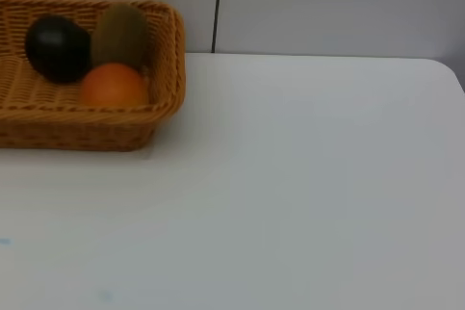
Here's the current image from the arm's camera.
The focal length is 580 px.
The distance from the camera to the kiwi is 24 inches.
Measured across, the kiwi comes to 2 inches.
The mangosteen is at a depth of 24 inches.
